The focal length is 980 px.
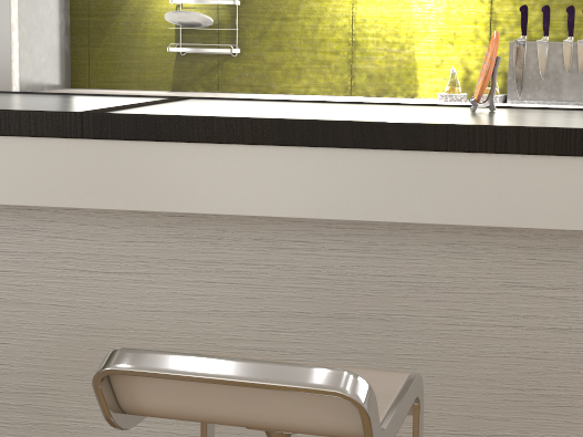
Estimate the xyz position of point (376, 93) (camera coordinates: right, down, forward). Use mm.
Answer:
(322, -474, 3688)

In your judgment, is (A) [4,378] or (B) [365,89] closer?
(A) [4,378]

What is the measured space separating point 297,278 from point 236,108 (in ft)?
1.35

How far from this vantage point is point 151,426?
2326mm

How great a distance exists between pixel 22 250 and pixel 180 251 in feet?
1.23

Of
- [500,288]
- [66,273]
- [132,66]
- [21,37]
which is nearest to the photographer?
[500,288]

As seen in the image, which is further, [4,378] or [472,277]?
[4,378]

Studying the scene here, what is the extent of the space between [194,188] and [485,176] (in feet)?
1.90

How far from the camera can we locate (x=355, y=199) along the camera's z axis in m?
1.92

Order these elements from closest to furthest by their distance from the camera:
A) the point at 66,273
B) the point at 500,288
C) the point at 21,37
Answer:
the point at 500,288 → the point at 66,273 → the point at 21,37

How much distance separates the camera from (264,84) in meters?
3.78

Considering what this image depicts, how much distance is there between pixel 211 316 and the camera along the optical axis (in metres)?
2.25

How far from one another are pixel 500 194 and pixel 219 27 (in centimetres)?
215

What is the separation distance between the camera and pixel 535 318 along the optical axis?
209 cm

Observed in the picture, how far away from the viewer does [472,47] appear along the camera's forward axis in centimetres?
358

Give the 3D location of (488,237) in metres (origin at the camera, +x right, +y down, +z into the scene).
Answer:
(0.42, 0.04, 2.08)

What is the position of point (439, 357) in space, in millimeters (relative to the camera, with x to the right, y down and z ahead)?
(325, 305, 2149)

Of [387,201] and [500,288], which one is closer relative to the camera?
[387,201]

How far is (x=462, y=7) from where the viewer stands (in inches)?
140

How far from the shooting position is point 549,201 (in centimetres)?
184

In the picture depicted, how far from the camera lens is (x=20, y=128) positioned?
2041mm

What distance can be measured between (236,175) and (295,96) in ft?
5.63

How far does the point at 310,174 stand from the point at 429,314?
0.45 m
